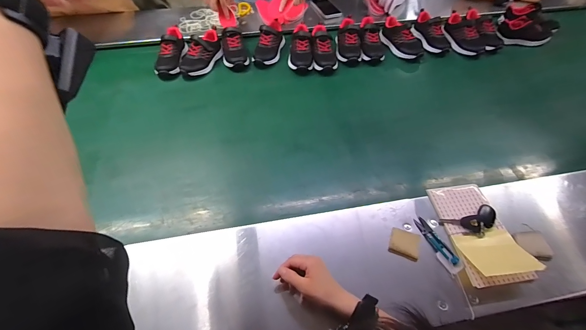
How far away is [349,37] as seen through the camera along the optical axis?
937mm

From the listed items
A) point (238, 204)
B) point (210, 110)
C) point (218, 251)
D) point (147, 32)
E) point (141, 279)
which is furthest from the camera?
point (147, 32)

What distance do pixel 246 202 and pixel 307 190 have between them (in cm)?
15.0

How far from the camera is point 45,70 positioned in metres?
0.219

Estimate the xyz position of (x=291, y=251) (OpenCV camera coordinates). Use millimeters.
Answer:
(-3, 175, 551)

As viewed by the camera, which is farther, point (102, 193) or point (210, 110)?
point (210, 110)

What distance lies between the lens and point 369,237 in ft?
1.836

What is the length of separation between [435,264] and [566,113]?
30.82 inches

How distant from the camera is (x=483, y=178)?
67.1 cm

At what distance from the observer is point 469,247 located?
1.784 ft

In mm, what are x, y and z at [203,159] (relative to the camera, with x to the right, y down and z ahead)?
(-232, -14, 708)

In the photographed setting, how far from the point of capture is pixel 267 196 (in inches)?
26.14

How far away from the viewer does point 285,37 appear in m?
1.023

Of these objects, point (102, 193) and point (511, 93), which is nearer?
point (102, 193)

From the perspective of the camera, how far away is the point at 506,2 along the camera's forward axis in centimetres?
116.3

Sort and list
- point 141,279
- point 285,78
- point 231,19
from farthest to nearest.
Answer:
point 231,19 → point 285,78 → point 141,279

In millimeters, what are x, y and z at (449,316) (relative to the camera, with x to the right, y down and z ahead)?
(277, 269, 485)

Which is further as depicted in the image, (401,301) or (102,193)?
(102,193)

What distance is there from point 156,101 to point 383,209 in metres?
0.693

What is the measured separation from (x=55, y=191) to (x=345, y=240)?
1.574 ft

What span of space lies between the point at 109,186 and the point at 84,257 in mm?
524

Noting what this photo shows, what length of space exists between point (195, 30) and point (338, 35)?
1.748ft

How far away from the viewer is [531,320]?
3.457 ft
